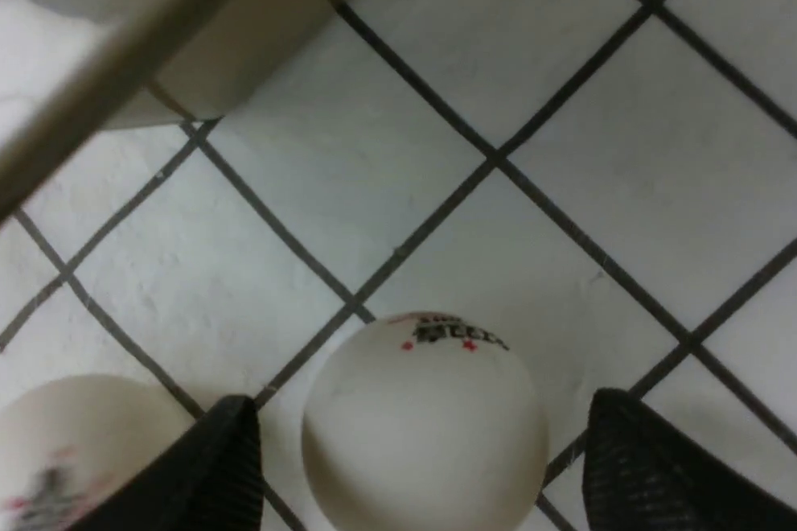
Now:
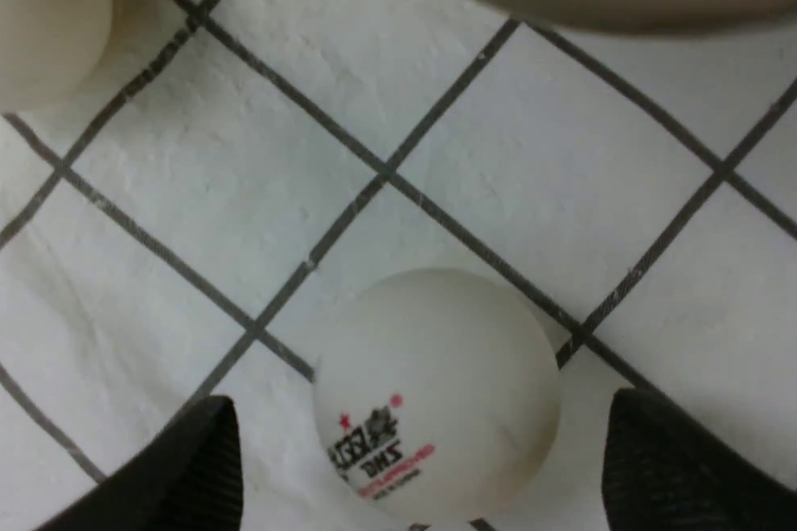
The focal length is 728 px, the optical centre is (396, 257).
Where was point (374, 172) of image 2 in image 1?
[57, 270]
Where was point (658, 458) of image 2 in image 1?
on the gripper
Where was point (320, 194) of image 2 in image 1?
[12, 284]
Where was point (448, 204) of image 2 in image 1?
[115, 306]
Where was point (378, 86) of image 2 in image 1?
[68, 193]
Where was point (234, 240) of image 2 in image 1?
out of view
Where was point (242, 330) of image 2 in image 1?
out of view
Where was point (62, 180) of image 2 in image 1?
out of view
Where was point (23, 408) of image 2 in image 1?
out of view
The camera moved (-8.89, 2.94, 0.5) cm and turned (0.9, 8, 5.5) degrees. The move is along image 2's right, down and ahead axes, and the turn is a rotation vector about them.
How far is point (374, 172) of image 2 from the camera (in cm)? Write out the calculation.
Match in image 1: (57, 270)
Lens distortion: small
Corrected for the turn = (57, 270) rotated by (-0.9, -8, -5.5) degrees = (-73, 323)
Parallax in x = -73 − 374 = -447 px
Pixels from centre = -73 − 396 = -469 px
Depth = (focal length × move right − pixels from centre × move ahead) ÷ parallax = (728 × (-8.89) − (-469) × 0.5) ÷ (-447) = (-6471.92 − (-234.5)) ÷ (-447) = -6237.42 ÷ (-447) = 14.0 cm
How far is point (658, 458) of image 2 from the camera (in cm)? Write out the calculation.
Match in image 1: it moves with the camera, so can't triangulate
Depth ≈ 9.7 cm
